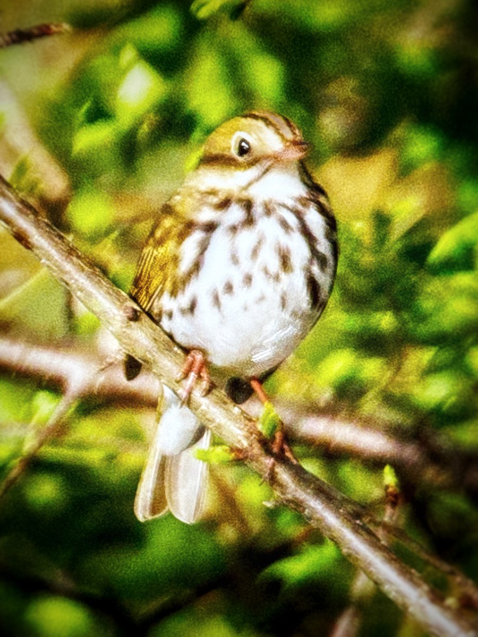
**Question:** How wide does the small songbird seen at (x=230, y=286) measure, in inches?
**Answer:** About 2.2 in, judging by the image.

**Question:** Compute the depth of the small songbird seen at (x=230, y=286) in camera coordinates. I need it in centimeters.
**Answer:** It's 25.6 cm away.

